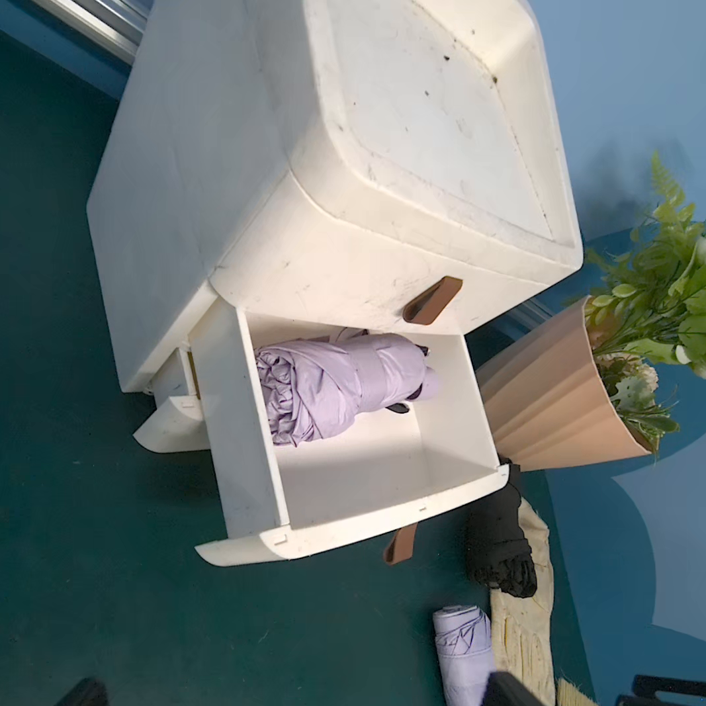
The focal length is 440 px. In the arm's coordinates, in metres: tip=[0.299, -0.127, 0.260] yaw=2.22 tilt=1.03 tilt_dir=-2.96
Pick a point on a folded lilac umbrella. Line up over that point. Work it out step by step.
Folded lilac umbrella: pixel (331, 391)
Going straight down, the gripper lands at: (63, 638)
Error right in the picture ≈ 0.104 m
Error up in the picture ≈ 0.132 m
Picture right, in the arm's axes = (cos(yaw), sin(yaw)) = (cos(2.22), sin(2.22)) = (-0.605, 0.797)
Picture up, in the arm's axes = (-sin(yaw), cos(yaw)) = (-0.797, -0.605)
Move = error right × picture right + error up × picture up = 0.104 × (-0.605, 0.797) + 0.132 × (-0.797, -0.605) = (-0.168, 0.003) m
Target = tip + move = (0.299, -0.127) + (-0.168, 0.003) = (0.131, -0.124) m
Length of the move = √((-0.168)² + 0.003²) = 0.168 m
Lined up to begin with (within 0.02 m)? 0.168 ≥ 0.02, so no
